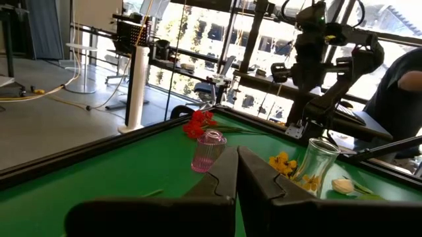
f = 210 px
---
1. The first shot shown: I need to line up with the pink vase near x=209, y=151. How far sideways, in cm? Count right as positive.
-1.9
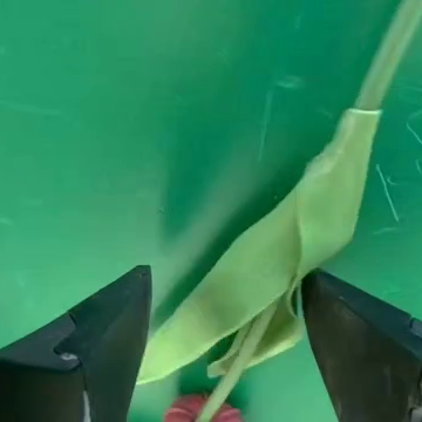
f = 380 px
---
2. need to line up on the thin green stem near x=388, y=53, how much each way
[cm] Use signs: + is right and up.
2.9, 6.0
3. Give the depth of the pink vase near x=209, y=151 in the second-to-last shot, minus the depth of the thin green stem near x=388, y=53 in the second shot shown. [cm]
34.3
